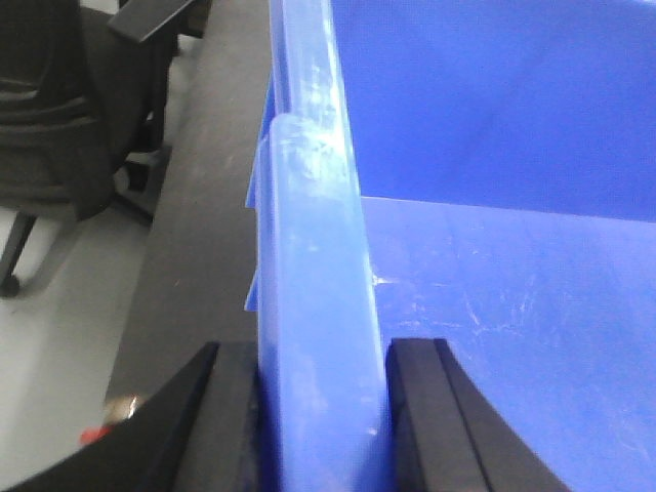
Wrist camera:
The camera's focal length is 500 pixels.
The surface at column 40, row 294 vs the black office chair located at column 51, row 103: is the first one farther from the camera? Write 1 for yes and 0 for no. -> 1
What's the distance from my viewpoint to the surface at column 522, row 335? -> 31.4 cm
How far does the camera sit from the surface at column 170, row 222? -> 56.4 cm
Checking: how far is the surface at column 296, row 127 from my camera right now? -> 12.5 cm
How far is the surface at column 610, row 236 from where the picture was taken? -> 36.7 cm
What is the distance between the camera and the surface at column 453, row 452? -> 7.0 cm
